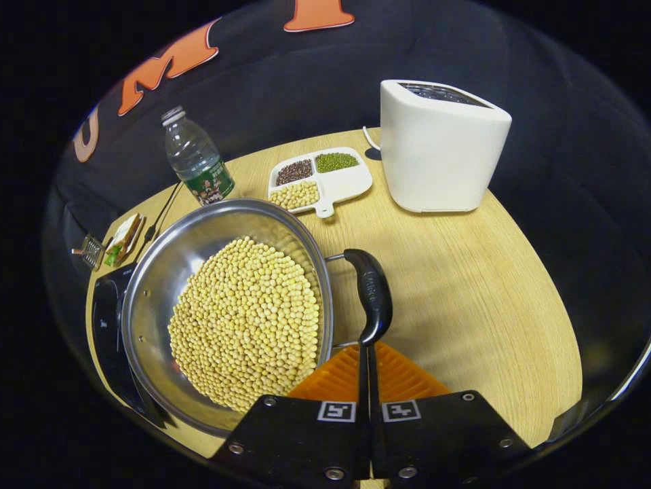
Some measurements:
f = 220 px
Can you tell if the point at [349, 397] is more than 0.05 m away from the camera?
Yes

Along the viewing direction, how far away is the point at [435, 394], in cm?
About 6.3 cm

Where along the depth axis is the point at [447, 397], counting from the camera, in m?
About 0.053 m

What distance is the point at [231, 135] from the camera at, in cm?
About 47.0 cm

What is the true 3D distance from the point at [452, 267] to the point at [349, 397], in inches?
About 7.2 in

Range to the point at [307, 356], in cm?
About 16.1 cm

